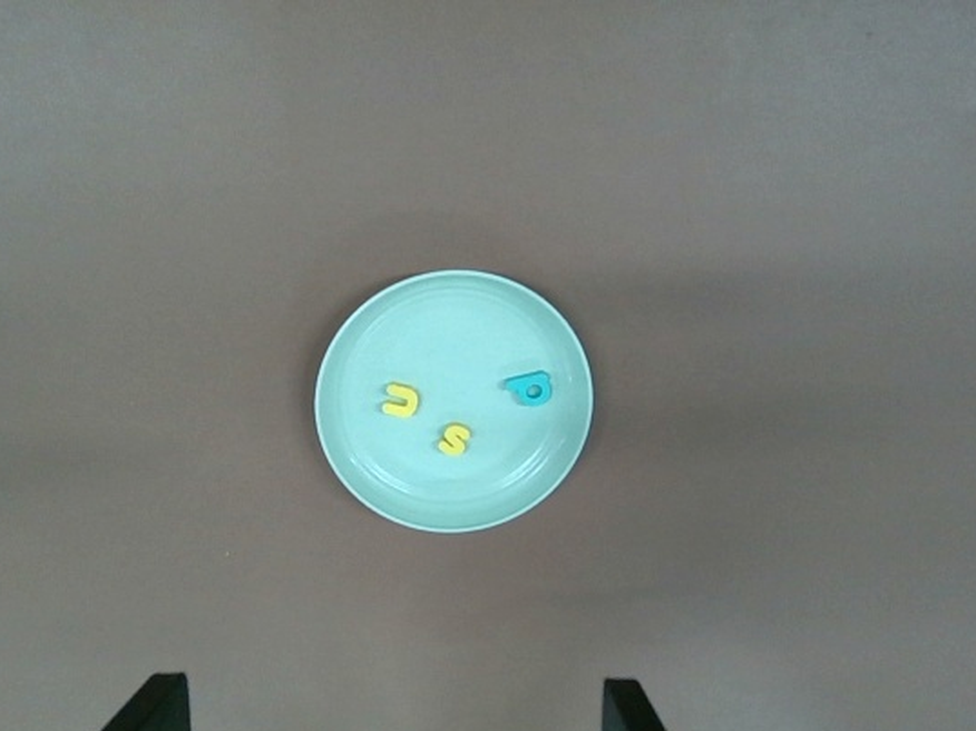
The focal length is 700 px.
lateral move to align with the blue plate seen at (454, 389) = 2 centimetres to the right
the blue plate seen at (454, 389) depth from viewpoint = 51 centimetres
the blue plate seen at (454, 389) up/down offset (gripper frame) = 5 centimetres up
